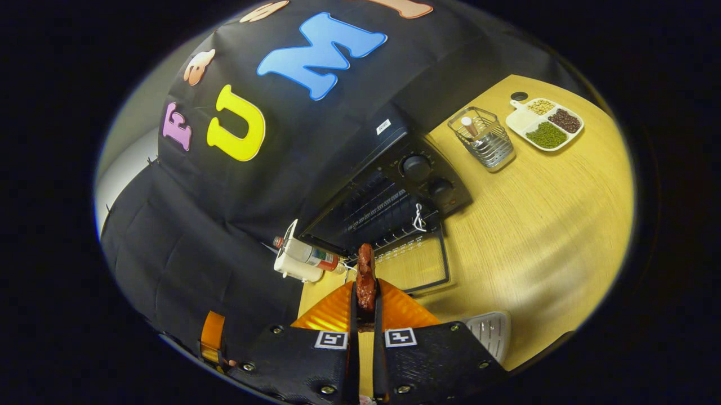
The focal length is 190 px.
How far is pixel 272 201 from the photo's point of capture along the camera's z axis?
75.8cm

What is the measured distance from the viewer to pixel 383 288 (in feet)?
0.38

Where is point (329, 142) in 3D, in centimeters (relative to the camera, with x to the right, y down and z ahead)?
(-11.3, -25.0, 57.8)

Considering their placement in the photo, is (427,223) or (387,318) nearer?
(387,318)

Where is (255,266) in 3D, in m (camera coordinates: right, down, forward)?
(-0.709, 0.455, 0.985)

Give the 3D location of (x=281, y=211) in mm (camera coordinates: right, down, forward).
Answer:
(-382, 28, 799)

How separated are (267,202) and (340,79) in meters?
0.66

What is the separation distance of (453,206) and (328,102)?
485 mm

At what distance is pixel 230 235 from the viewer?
2.840 ft

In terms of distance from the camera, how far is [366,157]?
9.57 inches

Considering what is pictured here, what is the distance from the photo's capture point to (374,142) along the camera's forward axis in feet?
0.83

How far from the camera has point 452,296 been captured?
0.21 metres

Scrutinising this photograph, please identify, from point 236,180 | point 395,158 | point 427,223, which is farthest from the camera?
point 236,180

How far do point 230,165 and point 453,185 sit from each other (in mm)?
822

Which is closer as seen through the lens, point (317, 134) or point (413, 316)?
point (413, 316)

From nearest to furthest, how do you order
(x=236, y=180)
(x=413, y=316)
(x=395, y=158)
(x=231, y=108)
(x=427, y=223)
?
(x=413, y=316), (x=395, y=158), (x=427, y=223), (x=231, y=108), (x=236, y=180)

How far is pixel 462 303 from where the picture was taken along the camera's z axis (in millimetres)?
189

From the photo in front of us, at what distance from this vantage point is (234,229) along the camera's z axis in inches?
33.69

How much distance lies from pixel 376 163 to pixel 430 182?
0.09 metres

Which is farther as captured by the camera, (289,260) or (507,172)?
(289,260)

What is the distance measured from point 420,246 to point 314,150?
0.51 meters

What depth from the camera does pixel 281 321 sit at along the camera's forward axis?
81.0 centimetres

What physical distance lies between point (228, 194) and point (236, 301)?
28.91 inches
